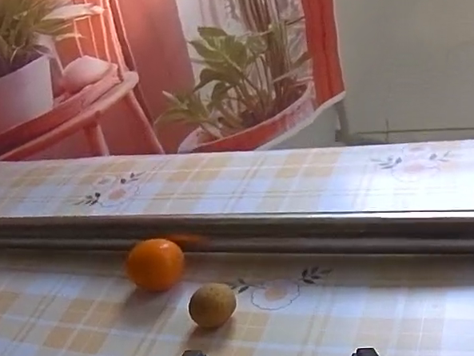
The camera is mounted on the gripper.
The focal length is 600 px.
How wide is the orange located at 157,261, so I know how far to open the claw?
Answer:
4.0 cm
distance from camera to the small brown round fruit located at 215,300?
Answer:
35.5 cm
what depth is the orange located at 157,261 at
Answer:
39.3 cm
